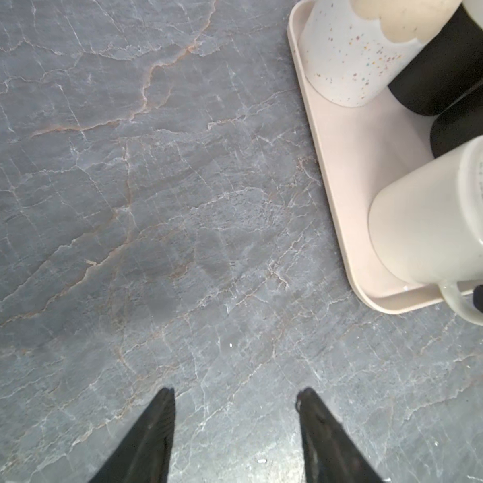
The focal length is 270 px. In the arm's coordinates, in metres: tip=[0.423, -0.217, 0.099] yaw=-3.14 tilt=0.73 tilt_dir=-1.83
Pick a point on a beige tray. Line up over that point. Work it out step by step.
Beige tray: at (373, 145)
Spot straight below the gripper: (203, 359)
Gap right in the picture ~ 0.148 m
Gap up in the picture ~ 0.167 m
Picture right, in the arm's axes = (cos(yaw), sin(yaw)) = (cos(-3.14), sin(-3.14)) = (-1.000, -0.002)
Picture up, in the arm's axes = (-sin(yaw), cos(yaw)) = (0.002, -1.000)
Move = gap right * picture right + gap up * picture up = 0.148 * (-1.000, -0.002) + 0.167 * (0.002, -1.000) = (-0.148, -0.167) m
New position = tip + move = (0.423, -0.217) + (-0.148, -0.167) = (0.275, -0.384) m
Distance to move = sqrt((-0.148)**2 + (-0.167)**2) = 0.223 m
Lined up before moving (within 0.02 m)? 0.223 >= 0.02, so no
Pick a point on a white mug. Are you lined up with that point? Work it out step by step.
White mug: at (472, 218)
Spot straight below the gripper: (203, 359)
Gap right in the picture ~ 0.144 m
Gap up in the picture ~ 0.078 m
Picture right, in the arm's axes = (cos(yaw), sin(yaw)) = (cos(-3.14), sin(-3.14)) = (-1.000, -0.002)
Picture up, in the arm's axes = (-sin(yaw), cos(yaw)) = (0.002, -1.000)
Move = gap right * picture right + gap up * picture up = 0.144 * (-1.000, -0.002) + 0.078 * (0.002, -1.000) = (-0.144, -0.078) m
New position = tip + move = (0.423, -0.217) + (-0.144, -0.078) = (0.279, -0.295) m
Distance to move = sqrt((-0.144)**2 + (-0.078)**2) = 0.164 m
Lined up (within 0.02 m)? 0.164 >= 0.02, so no
